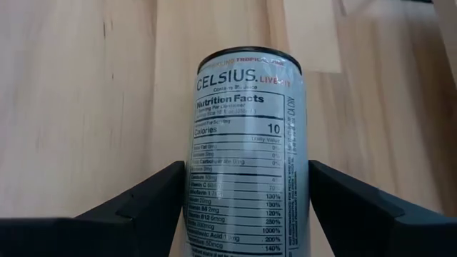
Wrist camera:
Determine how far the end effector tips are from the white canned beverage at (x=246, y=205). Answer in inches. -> 1.2 inches
